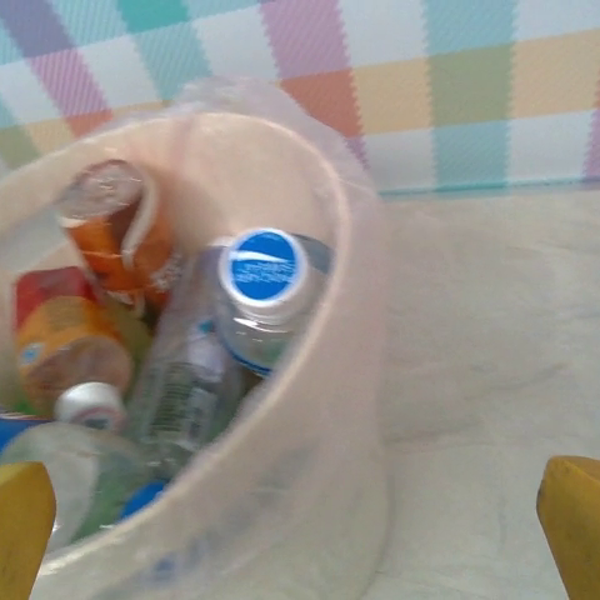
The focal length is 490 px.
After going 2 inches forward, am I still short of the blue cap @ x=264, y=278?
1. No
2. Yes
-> 2. Yes
